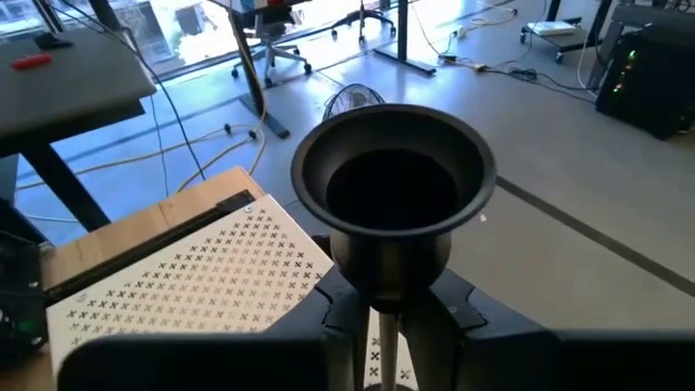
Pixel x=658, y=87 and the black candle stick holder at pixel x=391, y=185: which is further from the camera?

Pixel x=658, y=87.

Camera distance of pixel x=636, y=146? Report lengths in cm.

Estimated at 199 cm.

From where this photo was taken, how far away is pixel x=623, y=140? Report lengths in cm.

Maybe 203 cm.

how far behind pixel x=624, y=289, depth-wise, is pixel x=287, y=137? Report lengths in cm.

Close to 99 cm.

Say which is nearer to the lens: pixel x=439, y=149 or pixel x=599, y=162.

Pixel x=439, y=149 is closest.

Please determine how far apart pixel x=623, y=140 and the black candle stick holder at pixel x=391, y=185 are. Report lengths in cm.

~251 cm

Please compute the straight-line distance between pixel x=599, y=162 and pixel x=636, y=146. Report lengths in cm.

About 30 cm, straight-line.

